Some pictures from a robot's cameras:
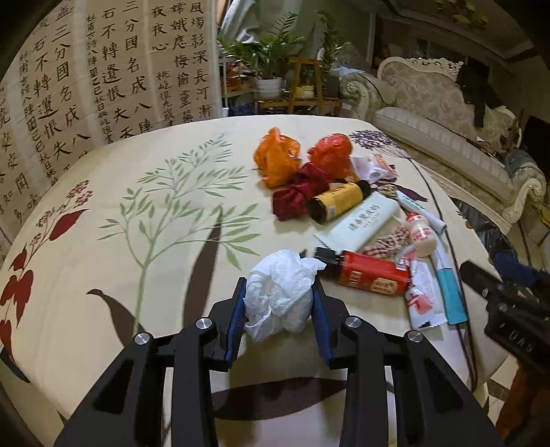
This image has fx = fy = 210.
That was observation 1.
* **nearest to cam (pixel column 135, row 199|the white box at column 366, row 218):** white box at column 366, row 218
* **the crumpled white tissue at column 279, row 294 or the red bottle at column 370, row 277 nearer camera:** crumpled white tissue
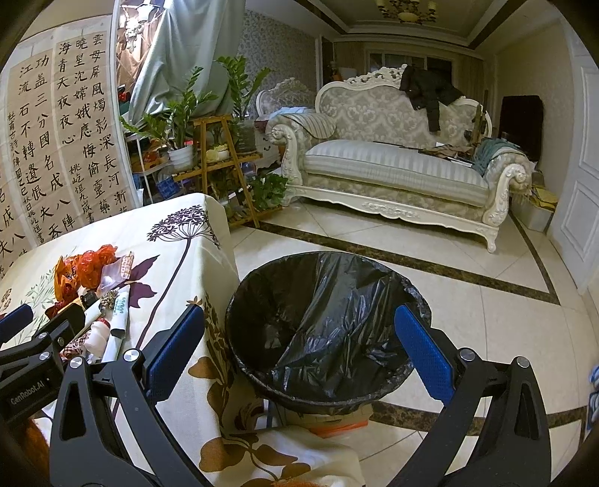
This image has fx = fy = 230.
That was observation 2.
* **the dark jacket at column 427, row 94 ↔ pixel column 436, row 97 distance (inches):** 3
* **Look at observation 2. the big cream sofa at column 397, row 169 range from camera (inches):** 50
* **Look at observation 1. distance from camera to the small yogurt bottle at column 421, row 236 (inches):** 6
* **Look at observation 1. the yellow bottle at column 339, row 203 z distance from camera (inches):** 7
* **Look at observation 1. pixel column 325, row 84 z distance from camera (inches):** 42
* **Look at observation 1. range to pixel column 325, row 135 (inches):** 13
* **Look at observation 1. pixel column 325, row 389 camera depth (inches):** 4
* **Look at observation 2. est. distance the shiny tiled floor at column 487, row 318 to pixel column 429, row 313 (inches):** 37
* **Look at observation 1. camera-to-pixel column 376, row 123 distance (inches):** 52
